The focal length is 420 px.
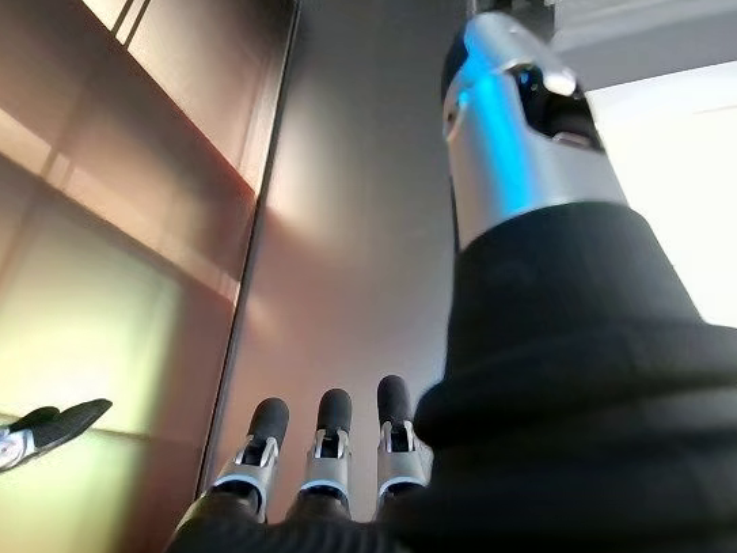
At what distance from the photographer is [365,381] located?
3.367 feet

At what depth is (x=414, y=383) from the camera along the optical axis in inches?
38.51

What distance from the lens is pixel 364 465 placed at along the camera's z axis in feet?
3.059

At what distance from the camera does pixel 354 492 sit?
0.911 metres
